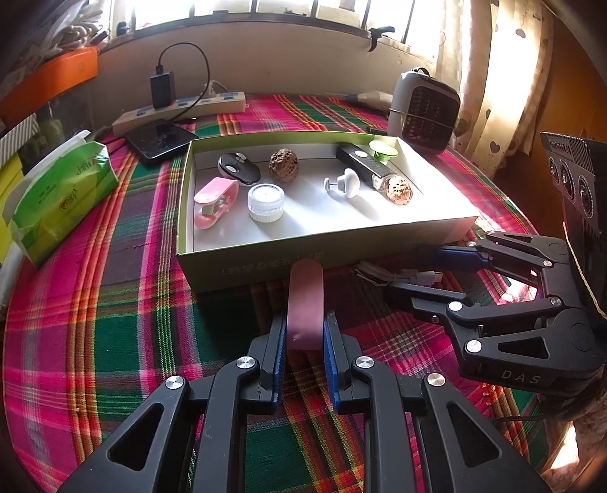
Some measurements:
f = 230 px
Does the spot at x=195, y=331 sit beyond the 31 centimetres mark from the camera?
no
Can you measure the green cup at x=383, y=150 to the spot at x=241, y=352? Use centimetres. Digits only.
27.8
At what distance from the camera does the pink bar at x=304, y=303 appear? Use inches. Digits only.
4.7
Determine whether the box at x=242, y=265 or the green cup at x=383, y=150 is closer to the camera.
box
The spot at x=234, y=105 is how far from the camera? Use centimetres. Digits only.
37.9
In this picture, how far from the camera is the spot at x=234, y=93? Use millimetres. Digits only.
406
